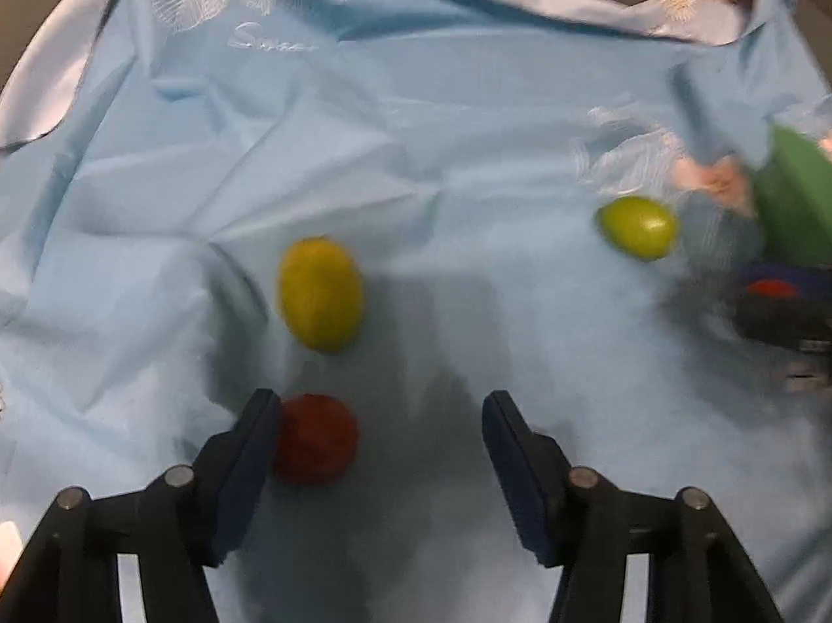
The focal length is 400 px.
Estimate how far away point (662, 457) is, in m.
0.133
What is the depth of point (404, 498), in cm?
12.9
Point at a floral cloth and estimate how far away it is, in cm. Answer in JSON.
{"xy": [453, 131], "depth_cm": 23.3}
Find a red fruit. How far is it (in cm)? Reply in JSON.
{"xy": [316, 437], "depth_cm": 11.9}
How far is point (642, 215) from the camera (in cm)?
17.7
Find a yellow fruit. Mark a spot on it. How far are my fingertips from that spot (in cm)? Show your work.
Where the fingertips would meet: pixel (388, 401), depth ~ 13.1 cm
Yellow fruit: pixel (320, 293), depth ~ 14.2 cm
Forward = object depth - fingertip depth = 14.2 - 13.1 = 1.1 cm
Right of the fingertips ~ -2.4 cm
Down from the fingertips ~ -3.6 cm
Distance = sqrt(forward**2 + right**2 + down**2) = sqrt(1.1**2 + (-2.4)**2 + (-3.6)**2) = 4.5 cm
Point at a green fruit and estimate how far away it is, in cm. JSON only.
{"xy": [638, 228], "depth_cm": 17.9}
